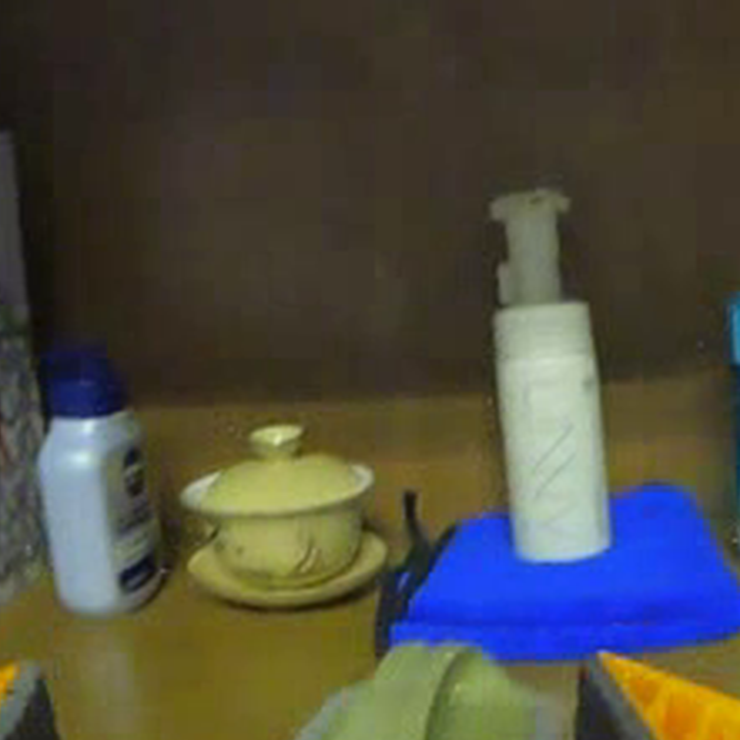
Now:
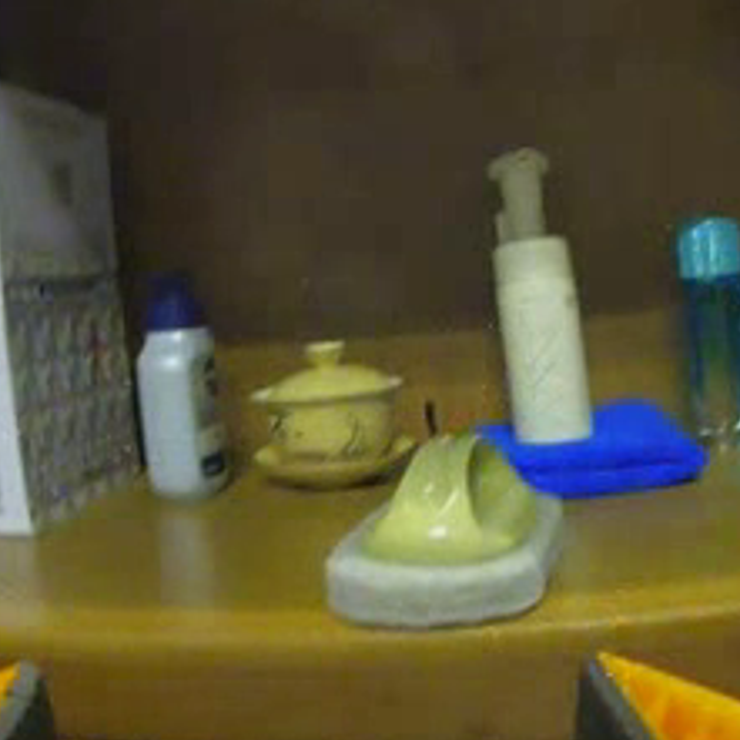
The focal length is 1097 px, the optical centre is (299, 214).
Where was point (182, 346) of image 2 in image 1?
[93, 438]
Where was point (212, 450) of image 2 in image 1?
[134, 558]
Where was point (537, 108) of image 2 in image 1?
[560, 133]
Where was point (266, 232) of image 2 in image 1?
[213, 269]
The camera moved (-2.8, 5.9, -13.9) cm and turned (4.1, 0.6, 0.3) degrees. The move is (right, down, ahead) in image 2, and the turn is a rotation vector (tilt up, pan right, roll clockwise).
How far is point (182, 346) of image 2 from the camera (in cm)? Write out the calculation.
In image 1: (93, 438)
Lens distortion: too large to triangulate
Depth ≈ 56.0 cm
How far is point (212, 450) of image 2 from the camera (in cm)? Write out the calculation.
In image 1: (134, 558)
Lens distortion: too large to triangulate
Depth ≈ 56.3 cm
